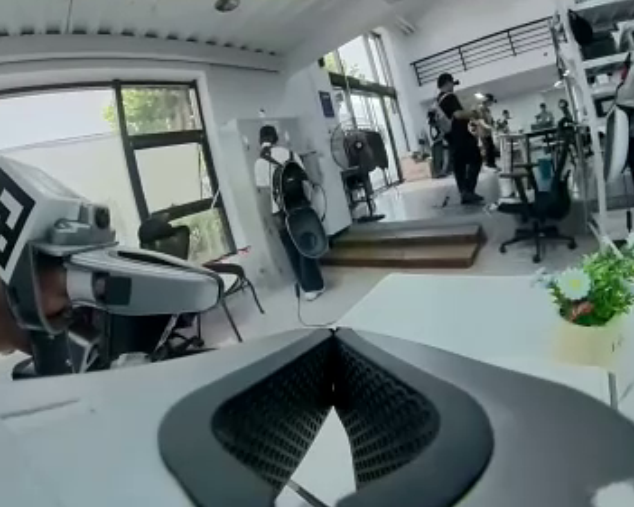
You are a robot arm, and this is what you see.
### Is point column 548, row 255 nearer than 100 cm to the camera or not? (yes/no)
no

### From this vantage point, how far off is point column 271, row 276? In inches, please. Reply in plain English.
Looking through the camera, point column 271, row 276 is about 120.4 in away.

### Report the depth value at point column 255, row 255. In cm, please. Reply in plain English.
The distance from the camera to point column 255, row 255 is 305.0 cm.

